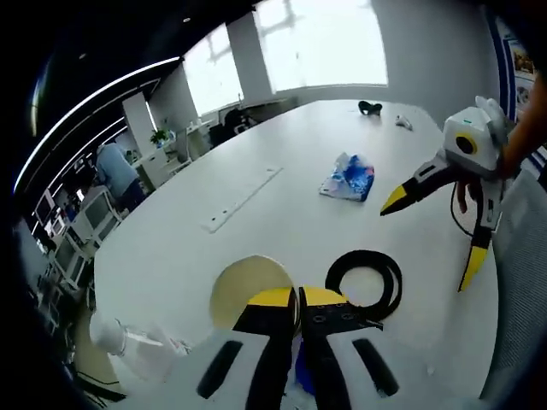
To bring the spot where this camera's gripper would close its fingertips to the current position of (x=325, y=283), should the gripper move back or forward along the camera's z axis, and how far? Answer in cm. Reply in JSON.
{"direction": "forward", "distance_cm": 11.1}

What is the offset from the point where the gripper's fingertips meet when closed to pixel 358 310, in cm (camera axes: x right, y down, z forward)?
(8.4, 7.0, 5.9)

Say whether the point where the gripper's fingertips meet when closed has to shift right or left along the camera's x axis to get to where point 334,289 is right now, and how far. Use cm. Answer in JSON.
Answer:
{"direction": "right", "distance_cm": 6.2}

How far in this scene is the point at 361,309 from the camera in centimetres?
18.4

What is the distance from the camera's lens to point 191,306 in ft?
0.789

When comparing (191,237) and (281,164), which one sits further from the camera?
(281,164)

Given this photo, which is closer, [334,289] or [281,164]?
[334,289]

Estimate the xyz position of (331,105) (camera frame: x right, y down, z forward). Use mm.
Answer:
(343, -898, 1339)

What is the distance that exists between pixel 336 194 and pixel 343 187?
23 millimetres

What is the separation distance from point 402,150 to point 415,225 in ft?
1.142

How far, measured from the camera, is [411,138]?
0.568m

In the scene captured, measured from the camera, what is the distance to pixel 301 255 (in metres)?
0.286

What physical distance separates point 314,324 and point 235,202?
41.6cm

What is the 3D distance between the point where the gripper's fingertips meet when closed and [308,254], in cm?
16.5

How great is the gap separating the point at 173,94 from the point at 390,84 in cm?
507.3

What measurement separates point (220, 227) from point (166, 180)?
2.785 metres

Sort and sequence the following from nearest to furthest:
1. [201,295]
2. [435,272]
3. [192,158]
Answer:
[435,272], [201,295], [192,158]

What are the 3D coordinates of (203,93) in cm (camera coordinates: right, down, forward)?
(-193.9, -259.7, 306.5)

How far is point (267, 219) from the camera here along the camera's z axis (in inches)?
14.61

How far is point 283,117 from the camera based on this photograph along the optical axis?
1213mm

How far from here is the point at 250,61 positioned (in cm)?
215.1

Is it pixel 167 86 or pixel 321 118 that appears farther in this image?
pixel 167 86

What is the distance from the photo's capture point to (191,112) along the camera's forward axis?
11.552 feet

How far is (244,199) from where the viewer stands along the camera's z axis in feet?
1.475

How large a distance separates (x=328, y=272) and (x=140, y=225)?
64.3 centimetres

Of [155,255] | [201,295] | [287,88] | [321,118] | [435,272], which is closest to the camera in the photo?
[435,272]

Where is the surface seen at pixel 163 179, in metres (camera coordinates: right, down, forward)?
(-2.052, -0.492, 2.363)
